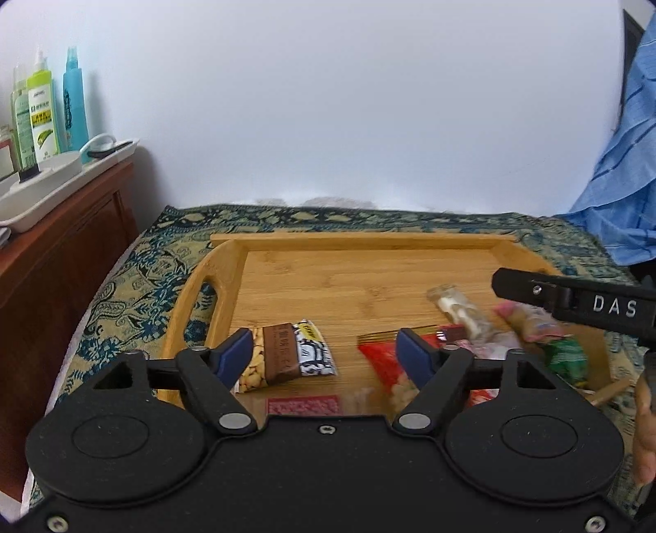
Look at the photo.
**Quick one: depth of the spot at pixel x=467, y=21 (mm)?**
354

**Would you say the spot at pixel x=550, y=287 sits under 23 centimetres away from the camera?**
yes

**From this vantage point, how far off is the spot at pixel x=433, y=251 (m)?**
0.344

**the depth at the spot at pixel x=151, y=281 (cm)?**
30.0

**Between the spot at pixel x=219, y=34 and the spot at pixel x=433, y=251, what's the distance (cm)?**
44.1

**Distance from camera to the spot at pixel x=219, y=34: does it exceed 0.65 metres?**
no

